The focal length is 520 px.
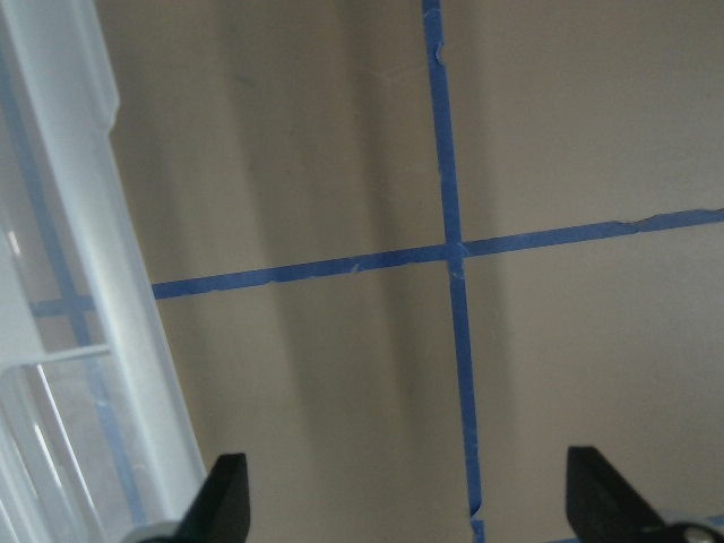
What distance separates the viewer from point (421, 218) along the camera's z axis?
31.8 cm

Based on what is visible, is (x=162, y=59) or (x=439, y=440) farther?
(x=439, y=440)

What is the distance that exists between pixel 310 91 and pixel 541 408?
25.6 cm

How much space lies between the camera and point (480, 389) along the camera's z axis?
0.353 m

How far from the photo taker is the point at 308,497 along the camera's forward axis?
0.370 metres

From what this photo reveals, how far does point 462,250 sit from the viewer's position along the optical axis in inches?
12.80

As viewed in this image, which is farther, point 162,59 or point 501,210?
point 501,210

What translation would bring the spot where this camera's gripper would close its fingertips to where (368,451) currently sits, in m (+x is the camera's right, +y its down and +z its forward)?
(-0.011, 0.067, 0.203)

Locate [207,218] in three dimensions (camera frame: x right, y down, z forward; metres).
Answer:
(-0.096, -0.029, 0.311)

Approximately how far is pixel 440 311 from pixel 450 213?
6.4 centimetres

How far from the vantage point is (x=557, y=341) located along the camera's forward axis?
345 millimetres

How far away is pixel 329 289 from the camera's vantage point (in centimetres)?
32.8

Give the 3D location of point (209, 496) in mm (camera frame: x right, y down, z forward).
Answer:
(-37, 53, 120)

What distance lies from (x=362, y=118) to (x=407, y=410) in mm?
193

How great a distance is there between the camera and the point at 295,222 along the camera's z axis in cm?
31.5

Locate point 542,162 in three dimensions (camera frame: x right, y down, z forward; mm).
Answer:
(104, -63, 312)

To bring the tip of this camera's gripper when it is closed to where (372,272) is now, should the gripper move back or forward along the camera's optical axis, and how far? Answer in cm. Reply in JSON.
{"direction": "forward", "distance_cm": 16.7}

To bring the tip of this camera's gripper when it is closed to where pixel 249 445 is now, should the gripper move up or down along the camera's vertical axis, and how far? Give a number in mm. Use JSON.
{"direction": "down", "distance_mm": 61}

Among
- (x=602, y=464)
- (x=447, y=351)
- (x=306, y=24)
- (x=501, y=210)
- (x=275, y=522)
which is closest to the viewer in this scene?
(x=602, y=464)

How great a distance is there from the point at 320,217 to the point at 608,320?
19.9 centimetres

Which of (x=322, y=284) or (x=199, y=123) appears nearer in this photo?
(x=199, y=123)

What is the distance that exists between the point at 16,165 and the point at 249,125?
0.444ft

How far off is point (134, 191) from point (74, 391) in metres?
0.140

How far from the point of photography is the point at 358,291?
1.080 ft

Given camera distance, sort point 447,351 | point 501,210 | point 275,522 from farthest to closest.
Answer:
point 275,522 > point 447,351 > point 501,210

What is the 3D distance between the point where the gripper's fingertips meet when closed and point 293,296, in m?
0.183

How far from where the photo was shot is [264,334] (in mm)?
334
